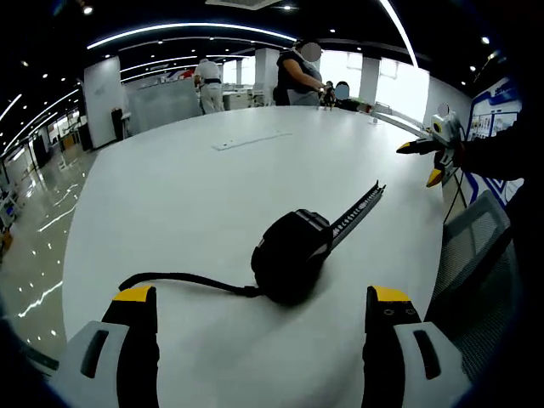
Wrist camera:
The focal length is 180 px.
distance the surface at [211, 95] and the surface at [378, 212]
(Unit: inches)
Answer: 106.8 in
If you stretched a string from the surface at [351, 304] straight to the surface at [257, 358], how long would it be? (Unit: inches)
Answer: 4.9 in
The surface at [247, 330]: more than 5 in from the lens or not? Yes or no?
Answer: yes
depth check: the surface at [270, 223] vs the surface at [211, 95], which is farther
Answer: the surface at [211, 95]
